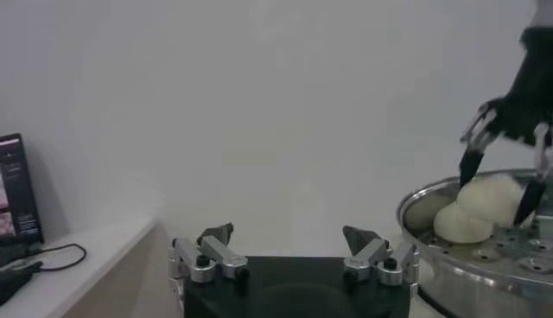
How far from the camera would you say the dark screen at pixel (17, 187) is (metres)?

~0.625 m

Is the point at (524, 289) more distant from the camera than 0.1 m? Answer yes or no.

Yes

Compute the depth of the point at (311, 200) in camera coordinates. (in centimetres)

~66.3 cm

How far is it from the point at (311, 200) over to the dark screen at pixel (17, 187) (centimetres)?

~65.8 cm

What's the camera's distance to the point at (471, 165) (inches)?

~13.7 in

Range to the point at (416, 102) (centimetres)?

~61.4 cm

